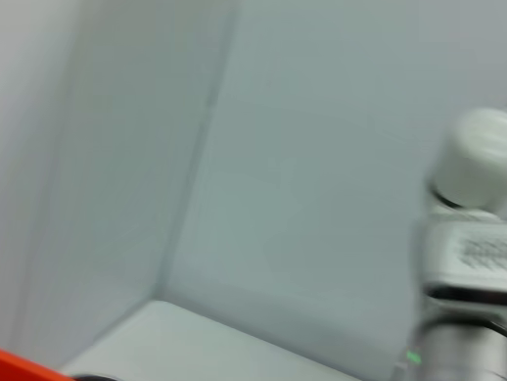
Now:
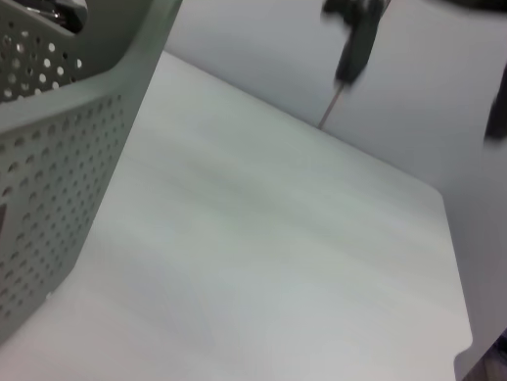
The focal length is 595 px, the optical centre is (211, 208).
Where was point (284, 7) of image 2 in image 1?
[340, 282]
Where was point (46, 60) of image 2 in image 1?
out of view
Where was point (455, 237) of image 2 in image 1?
out of view
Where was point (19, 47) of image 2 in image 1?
out of view
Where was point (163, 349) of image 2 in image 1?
out of view
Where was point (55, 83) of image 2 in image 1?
out of view
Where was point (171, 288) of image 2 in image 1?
out of view
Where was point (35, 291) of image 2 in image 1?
out of view
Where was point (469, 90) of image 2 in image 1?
out of view
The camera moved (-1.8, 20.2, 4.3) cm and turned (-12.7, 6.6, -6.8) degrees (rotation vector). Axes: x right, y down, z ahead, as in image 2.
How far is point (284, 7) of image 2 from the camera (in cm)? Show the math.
Match in image 1: (340, 282)
Lens distortion: small
Corrected for the turn = (340, 282) rotated by (12.7, -6.6, 6.8) degrees = (267, 160)
Disparity in y = 160 - 7 = 153 px
Pixels from centre = 160 - 208 = -48 px
Depth = (focal length * move down - pixels from centre * move ahead) / disparity = (595 * 20.2 - (-48) * 4.3) / 153 = (12019 - (-206.4)) / 153 = 12225.4 / 153 = 79.9 cm
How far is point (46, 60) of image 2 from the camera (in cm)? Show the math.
Match in image 1: out of view, so can't triangulate
Estimated depth: about 36.4 cm
